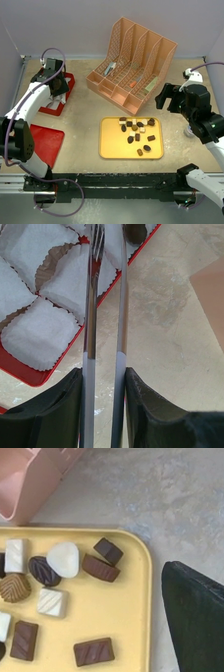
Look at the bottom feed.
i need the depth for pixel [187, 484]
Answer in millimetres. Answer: about 415mm
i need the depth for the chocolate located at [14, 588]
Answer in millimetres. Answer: about 407mm
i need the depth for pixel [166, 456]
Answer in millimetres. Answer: about 420mm
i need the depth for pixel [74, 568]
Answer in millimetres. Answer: about 400mm
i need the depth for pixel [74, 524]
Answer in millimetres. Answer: about 424mm
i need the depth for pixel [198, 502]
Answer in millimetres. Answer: about 413mm
